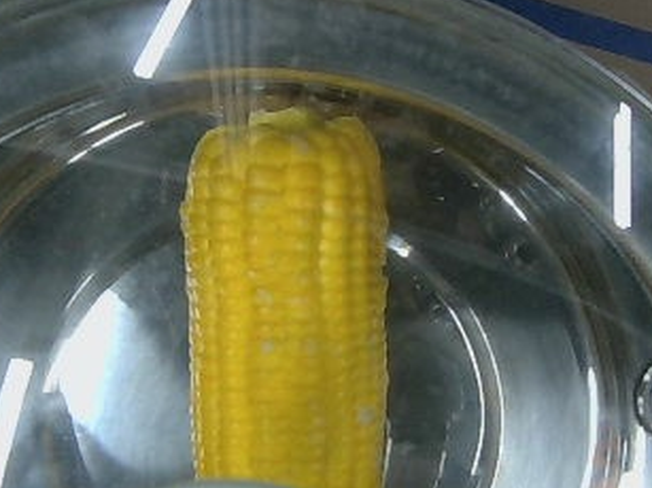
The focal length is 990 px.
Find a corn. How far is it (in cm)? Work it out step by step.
Location: (283, 208)
Endpoints: (192, 317), (383, 317)
Apparent span = 383 − 192 = 191 px
Actual span ≈ 4.6 cm
Depth = focal length × actual span ÷ apparent span = 990 × 4.6 ÷ 191 = 23.8 cm
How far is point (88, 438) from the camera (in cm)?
28.3
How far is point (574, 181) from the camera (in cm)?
20.0
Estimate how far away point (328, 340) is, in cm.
22.9
